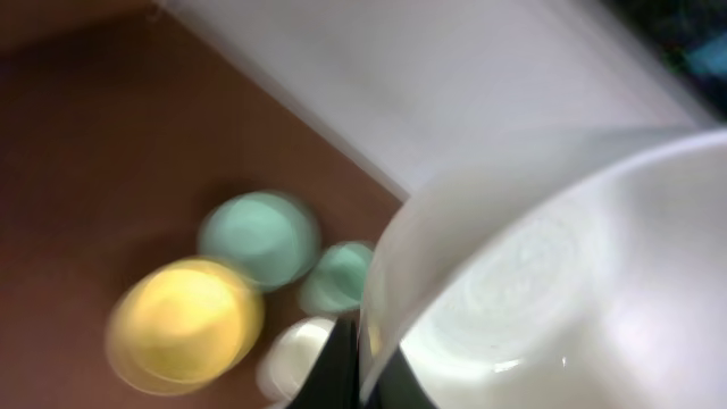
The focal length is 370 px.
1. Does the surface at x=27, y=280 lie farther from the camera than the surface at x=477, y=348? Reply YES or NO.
YES
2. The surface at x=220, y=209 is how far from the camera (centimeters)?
46.3 centimeters
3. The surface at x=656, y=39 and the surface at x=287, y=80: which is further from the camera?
the surface at x=287, y=80
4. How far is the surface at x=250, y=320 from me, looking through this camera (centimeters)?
43.8 centimeters
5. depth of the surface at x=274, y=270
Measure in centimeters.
47.4 centimeters
